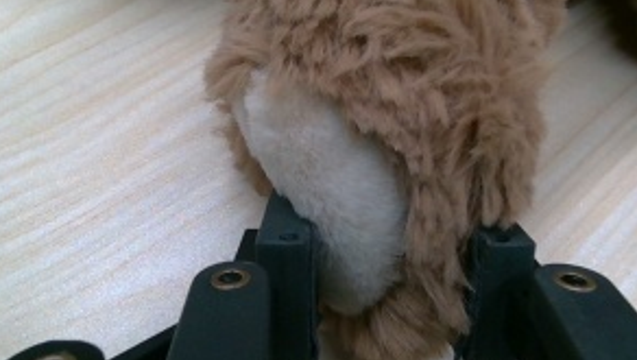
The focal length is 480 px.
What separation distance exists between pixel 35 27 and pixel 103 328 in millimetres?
104

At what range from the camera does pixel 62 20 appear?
154mm

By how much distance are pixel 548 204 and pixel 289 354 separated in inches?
3.25

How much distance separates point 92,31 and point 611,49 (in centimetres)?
16.7

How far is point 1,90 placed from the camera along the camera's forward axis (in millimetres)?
138

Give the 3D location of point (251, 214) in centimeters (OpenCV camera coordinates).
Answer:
(-1.5, 0.8, 11.0)

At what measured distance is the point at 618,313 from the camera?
0.189 feet

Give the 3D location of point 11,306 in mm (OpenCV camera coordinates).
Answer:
(-67, 28, 105)

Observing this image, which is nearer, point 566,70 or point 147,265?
point 147,265

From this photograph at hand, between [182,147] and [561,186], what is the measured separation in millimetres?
102

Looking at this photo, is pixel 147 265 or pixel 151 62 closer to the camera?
pixel 147 265

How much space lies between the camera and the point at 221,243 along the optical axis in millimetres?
114

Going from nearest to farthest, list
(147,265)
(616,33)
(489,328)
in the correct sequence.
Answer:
(489,328)
(147,265)
(616,33)

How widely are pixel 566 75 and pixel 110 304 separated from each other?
0.468 feet

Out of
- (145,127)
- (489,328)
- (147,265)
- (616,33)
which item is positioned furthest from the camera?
(616,33)

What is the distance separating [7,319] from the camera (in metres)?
0.104

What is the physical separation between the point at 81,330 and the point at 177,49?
8.6cm

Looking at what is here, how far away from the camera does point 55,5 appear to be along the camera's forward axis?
0.158m

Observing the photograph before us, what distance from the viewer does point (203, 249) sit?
0.113 metres

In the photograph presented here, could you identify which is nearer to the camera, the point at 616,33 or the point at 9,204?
the point at 9,204

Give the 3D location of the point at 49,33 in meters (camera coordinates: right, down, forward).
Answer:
(-0.084, -0.046, 0.151)

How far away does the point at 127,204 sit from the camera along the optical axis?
119 millimetres

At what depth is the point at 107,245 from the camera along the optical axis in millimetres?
113
